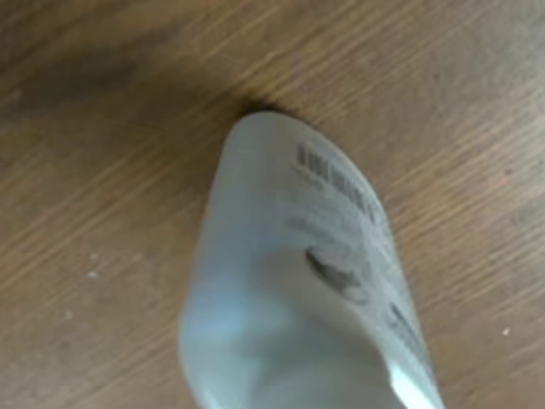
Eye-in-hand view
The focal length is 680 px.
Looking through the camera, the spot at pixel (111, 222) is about 19.9 centimetres away.
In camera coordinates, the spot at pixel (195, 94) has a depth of 18.4 centimetres.
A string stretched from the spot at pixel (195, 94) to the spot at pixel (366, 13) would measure 5.0 centimetres.
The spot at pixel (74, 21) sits 17.6 centimetres from the camera.
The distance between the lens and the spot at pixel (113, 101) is 18.4 centimetres.
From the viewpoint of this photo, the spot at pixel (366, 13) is 17.4 centimetres away.
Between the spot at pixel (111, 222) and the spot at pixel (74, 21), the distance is 5.7 centimetres.
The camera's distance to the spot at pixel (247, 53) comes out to 17.9 centimetres.
